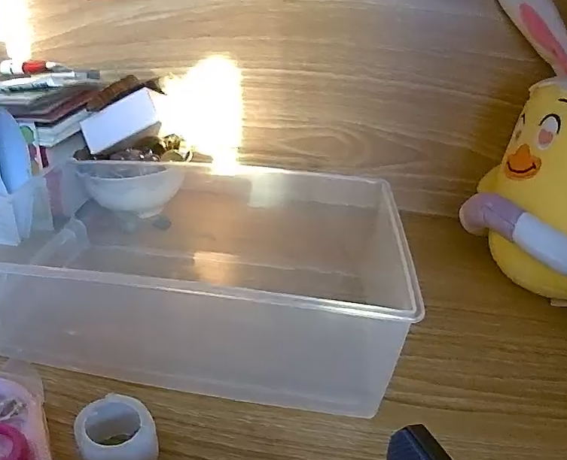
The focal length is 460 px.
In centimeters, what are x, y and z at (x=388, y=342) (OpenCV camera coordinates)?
(4.8, 4.9, 20.3)

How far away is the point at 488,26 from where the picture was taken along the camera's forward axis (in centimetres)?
37.2

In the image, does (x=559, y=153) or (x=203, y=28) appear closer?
(x=559, y=153)

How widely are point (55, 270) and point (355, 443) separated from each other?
6.77 inches

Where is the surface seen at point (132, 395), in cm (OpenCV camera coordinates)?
(-8.1, 9.0, 23.1)

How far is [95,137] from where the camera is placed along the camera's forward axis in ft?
1.264

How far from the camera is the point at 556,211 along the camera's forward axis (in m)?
0.285

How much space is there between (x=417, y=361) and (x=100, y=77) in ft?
1.296

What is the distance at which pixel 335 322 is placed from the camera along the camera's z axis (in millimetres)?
200

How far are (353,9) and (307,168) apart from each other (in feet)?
0.537

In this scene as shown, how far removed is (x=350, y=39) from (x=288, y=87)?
0.249 feet

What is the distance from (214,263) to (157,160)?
11.3 centimetres

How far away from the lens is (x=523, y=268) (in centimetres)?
31.9

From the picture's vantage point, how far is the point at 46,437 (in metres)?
0.169

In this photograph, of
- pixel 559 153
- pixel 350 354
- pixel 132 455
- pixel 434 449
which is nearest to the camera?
pixel 434 449

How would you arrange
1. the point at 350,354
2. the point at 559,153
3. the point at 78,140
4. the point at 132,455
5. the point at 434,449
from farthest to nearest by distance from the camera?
1. the point at 78,140
2. the point at 559,153
3. the point at 350,354
4. the point at 132,455
5. the point at 434,449

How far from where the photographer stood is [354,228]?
344 millimetres

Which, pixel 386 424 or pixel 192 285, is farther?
pixel 386 424

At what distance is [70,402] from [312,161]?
319 millimetres

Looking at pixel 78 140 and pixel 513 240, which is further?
pixel 78 140

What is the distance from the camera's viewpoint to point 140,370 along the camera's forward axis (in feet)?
0.757

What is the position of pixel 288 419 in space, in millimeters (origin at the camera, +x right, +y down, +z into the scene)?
(5, 97, 227)

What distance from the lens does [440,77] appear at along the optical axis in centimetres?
40.2
